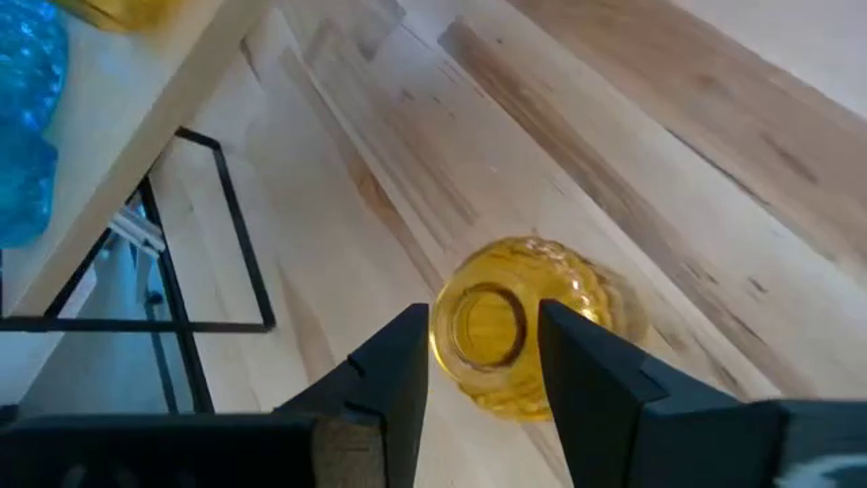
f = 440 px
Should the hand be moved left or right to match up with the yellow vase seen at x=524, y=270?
right

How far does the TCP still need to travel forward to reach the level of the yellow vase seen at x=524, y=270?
0.024m

